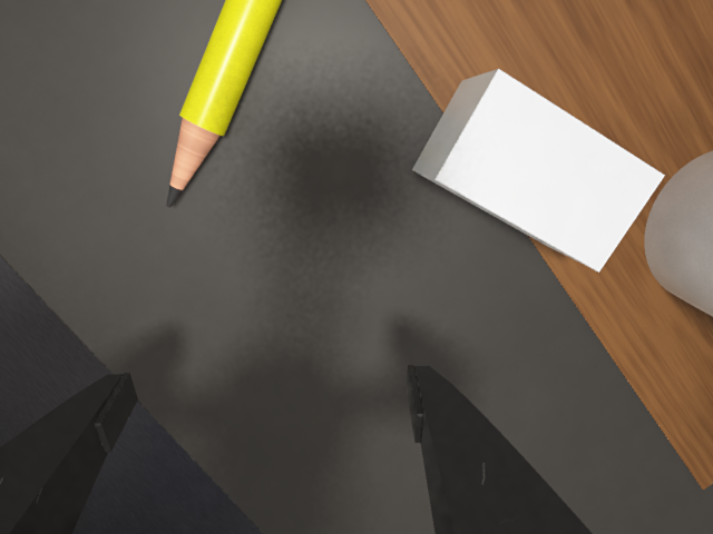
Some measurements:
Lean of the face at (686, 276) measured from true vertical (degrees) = 3 deg
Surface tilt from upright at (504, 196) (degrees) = 90 deg
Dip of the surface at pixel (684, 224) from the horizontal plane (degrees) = 87 deg
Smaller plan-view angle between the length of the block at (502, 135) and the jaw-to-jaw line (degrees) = 29 deg
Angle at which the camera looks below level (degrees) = 73 deg
